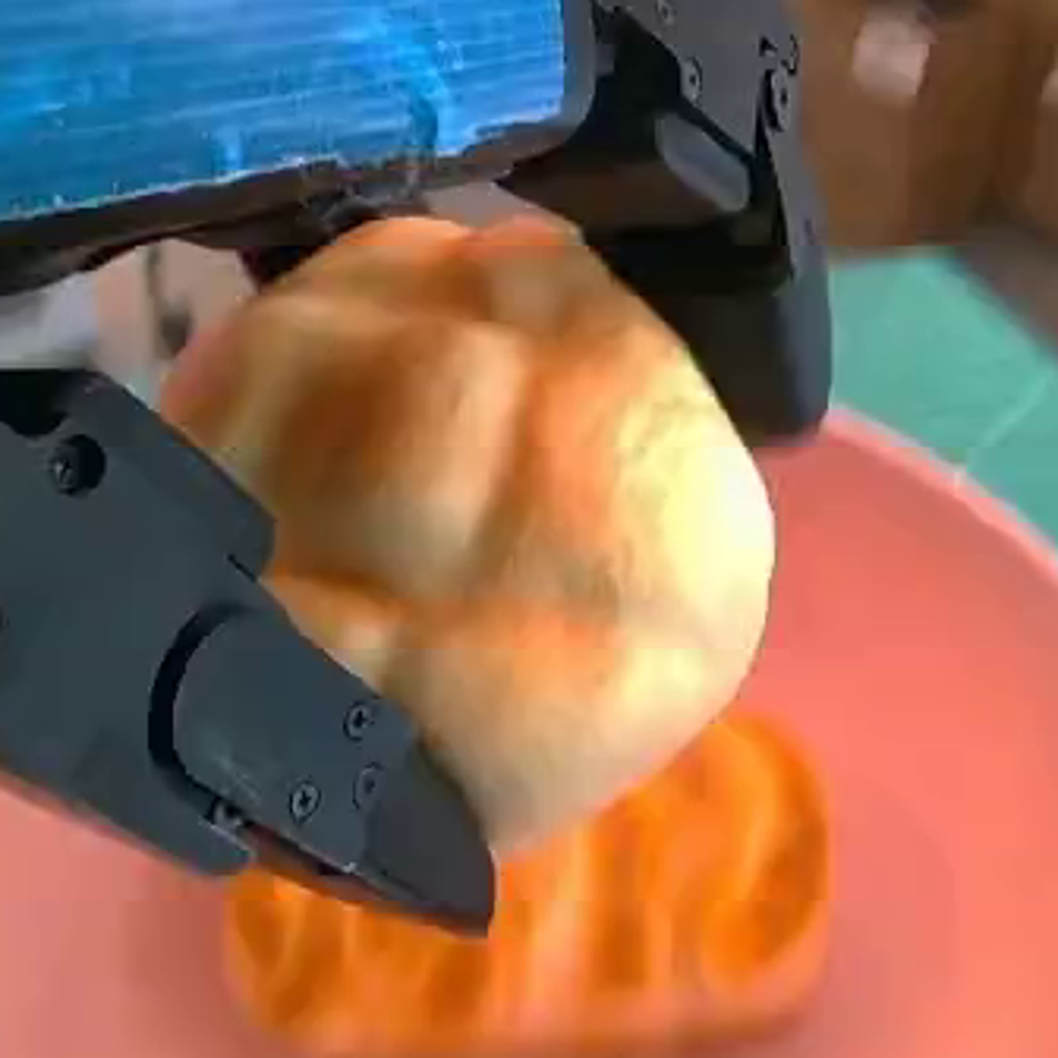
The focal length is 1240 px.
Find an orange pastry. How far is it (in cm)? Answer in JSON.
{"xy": [628, 930], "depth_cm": 20.3}
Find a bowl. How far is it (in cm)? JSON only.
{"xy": [1037, 854], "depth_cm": 19.7}
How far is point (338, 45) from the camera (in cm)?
7.2
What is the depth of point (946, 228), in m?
1.836
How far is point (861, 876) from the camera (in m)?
0.226
